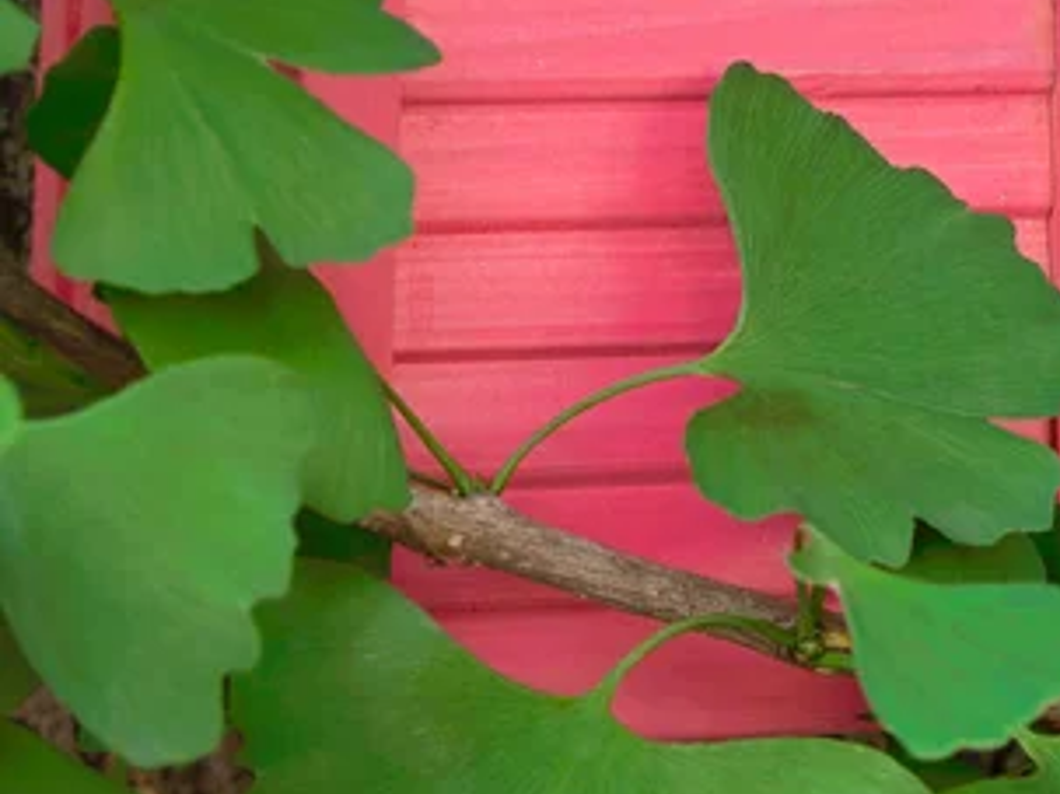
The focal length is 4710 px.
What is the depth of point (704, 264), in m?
0.64
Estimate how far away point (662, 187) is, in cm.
63.2
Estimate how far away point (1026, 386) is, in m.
0.60
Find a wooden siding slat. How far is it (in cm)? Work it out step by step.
Position in the image: (547, 390)
Edges: (414, 403), (1044, 431)
Size in the image = sqrt((1044 - 414)^2 + (431 - 403)^2) = 631 px
Actual size: about 8.4 cm
Depth = focal length * actual size / size in the image = 4710 * 8.4 / 631 = 62.7 cm
